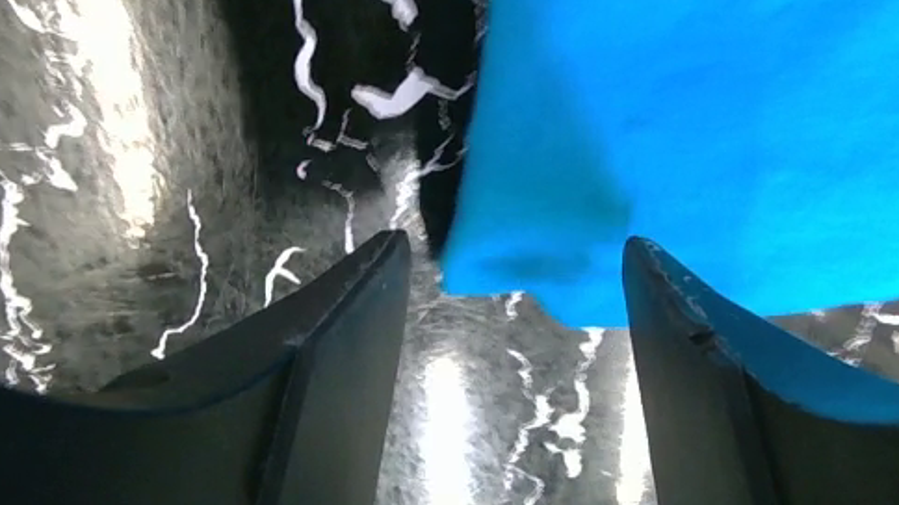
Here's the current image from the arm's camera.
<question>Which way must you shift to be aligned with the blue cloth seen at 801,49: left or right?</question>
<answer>right</answer>
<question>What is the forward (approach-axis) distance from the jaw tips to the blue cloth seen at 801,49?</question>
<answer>3.4 cm</answer>
